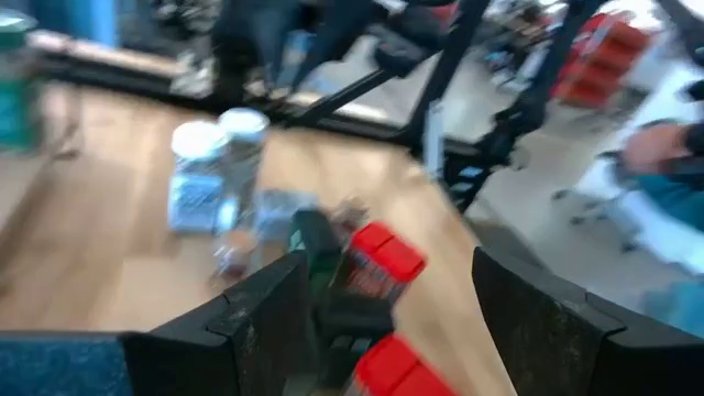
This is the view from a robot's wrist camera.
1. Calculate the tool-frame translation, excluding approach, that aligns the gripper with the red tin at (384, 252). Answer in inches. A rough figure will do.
right 1 and down 4
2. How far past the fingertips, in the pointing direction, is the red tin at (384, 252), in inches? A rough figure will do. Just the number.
7
